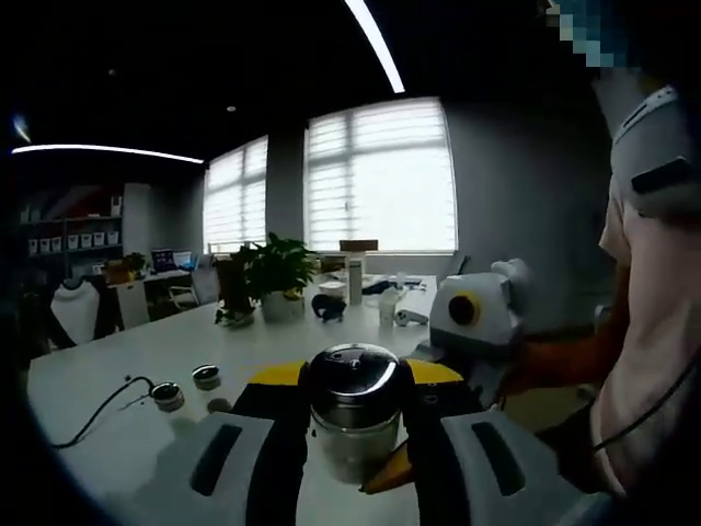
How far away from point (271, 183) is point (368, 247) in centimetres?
182.2

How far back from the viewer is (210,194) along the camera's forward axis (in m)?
3.396

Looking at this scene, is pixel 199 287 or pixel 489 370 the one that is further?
pixel 199 287

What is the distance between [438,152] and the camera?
2.063m

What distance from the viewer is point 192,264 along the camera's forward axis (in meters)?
2.853

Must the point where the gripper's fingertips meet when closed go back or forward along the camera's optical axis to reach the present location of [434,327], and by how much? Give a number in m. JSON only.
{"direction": "forward", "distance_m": 0.057}

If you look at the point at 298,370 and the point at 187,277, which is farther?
the point at 187,277

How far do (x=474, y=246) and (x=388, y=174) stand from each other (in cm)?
114.3

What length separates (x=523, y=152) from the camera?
164.4 cm

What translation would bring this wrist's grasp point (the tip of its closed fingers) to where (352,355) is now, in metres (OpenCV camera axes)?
(0.000, -0.005, -0.020)

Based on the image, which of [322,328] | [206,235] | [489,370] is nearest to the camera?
[489,370]

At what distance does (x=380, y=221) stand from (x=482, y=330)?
2.295m

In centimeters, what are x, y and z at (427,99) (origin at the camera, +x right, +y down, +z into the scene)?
(78.3, -179.5, 201.2)

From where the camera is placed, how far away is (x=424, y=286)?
1451 mm

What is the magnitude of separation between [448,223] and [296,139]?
212.3 cm

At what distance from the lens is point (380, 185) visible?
2341mm

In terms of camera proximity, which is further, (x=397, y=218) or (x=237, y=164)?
(x=237, y=164)

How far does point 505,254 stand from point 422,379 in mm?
2254

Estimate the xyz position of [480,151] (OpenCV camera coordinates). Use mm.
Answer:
(1203, -1065, 1837)

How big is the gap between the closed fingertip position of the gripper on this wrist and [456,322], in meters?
0.086

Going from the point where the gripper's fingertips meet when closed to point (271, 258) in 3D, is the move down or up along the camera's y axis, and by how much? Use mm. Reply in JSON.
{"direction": "up", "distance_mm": 61}

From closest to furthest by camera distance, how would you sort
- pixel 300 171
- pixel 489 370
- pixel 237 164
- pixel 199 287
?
pixel 489 370 → pixel 199 287 → pixel 300 171 → pixel 237 164

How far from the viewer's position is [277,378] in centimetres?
8.2

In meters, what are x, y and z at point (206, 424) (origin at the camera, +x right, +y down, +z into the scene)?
(-0.045, 0.049, 0.044)

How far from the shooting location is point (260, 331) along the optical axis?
792 millimetres

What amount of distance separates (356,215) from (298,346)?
1.961 m

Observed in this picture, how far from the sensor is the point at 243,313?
0.969m
